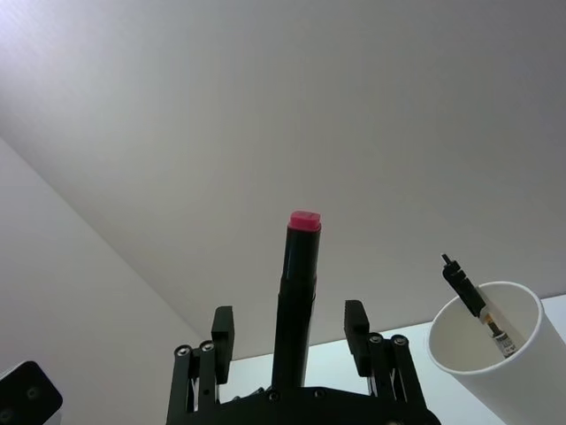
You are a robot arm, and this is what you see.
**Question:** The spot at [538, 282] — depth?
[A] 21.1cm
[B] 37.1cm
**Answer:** B

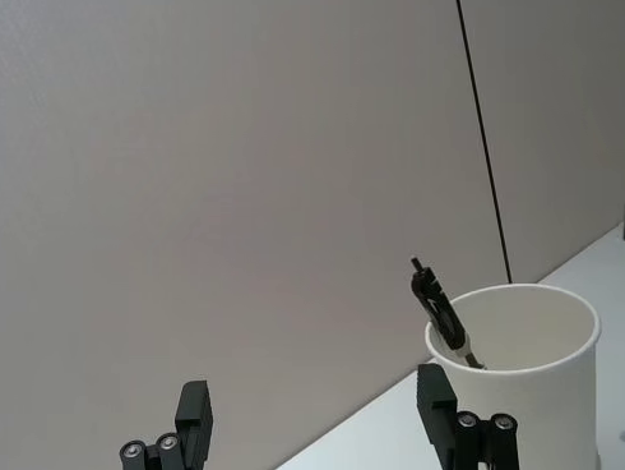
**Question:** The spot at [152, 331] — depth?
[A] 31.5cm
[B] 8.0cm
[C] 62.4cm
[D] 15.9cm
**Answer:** A

